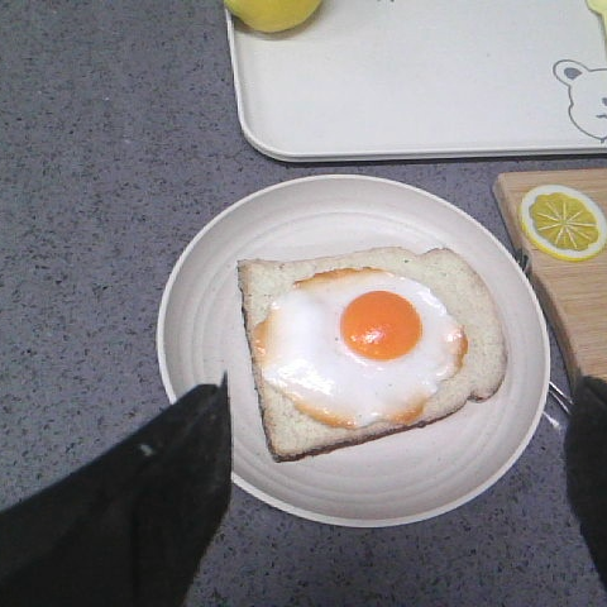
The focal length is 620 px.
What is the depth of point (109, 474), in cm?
7.9
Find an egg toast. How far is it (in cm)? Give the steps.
Location: (371, 343)
Opposite edges: (252, 363), (498, 319)
Span in pixels = √((498 - 252)² + (363 - 319)²) = 250 px
Real span ≈ 13.3 cm
Depth = focal length × real span / span in pixels = 620 × 13.3 / 250 = 33.0 cm
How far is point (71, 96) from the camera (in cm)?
39.6
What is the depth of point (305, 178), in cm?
36.0
